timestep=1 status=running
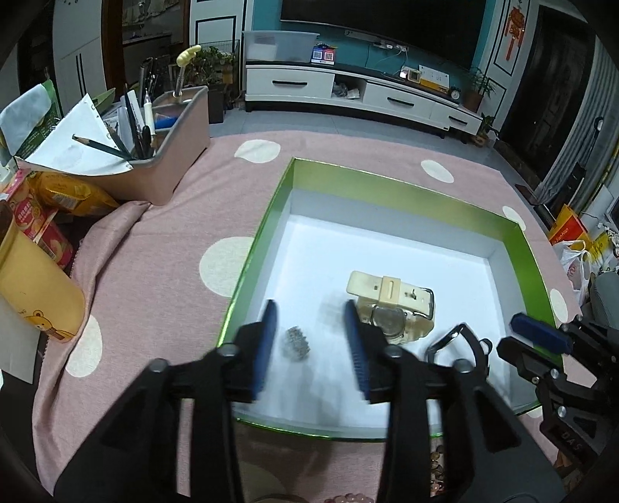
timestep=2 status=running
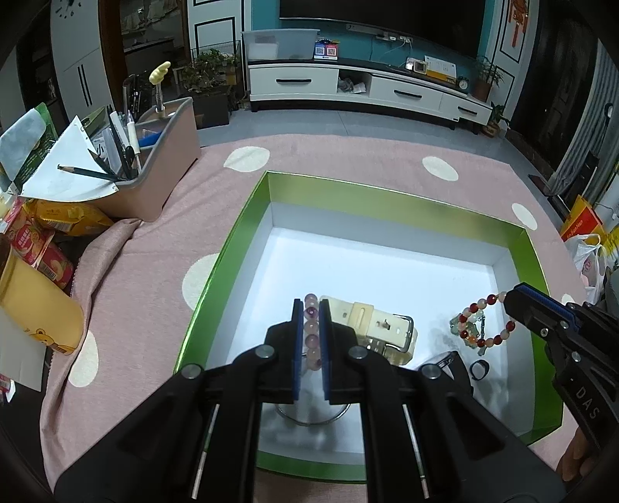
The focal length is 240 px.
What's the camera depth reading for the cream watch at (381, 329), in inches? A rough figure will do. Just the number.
5
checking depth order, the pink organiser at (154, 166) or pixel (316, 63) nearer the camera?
pink organiser at (154, 166)
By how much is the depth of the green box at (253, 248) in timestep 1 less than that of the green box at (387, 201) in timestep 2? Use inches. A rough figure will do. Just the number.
2
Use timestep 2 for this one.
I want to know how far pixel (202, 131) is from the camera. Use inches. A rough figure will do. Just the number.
52
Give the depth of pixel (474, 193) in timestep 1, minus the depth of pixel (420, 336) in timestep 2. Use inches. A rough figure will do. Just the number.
7
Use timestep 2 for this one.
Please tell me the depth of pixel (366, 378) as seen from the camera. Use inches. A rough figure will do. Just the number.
3
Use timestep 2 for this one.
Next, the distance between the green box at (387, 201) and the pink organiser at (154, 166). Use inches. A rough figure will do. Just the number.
10
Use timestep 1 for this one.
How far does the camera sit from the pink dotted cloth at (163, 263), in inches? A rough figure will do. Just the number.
8
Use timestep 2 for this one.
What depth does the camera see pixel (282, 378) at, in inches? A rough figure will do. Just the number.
3
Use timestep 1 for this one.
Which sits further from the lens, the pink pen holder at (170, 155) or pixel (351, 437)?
pink pen holder at (170, 155)
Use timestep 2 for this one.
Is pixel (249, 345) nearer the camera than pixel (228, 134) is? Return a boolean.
True
